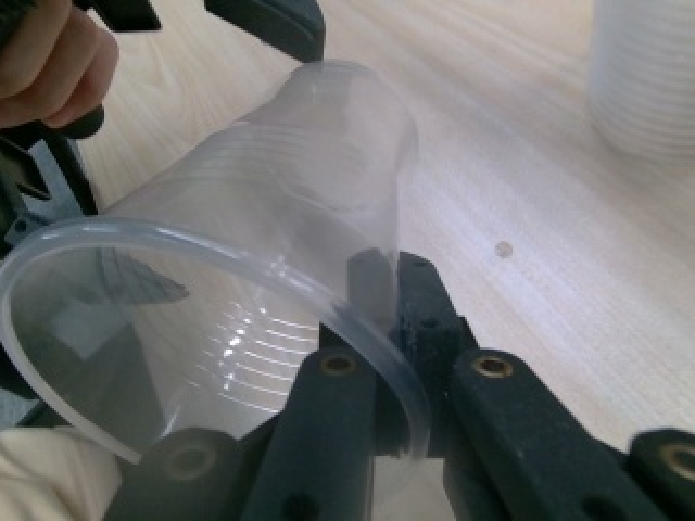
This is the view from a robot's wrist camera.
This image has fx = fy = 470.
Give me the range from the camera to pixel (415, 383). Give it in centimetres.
7.7 centimetres.
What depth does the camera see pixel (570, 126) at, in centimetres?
18.8 centimetres.
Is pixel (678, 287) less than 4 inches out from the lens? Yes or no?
No.
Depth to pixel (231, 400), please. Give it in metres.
0.142 metres.
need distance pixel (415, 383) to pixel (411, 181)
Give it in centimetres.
14.0 centimetres.
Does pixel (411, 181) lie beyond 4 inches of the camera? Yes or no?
Yes.
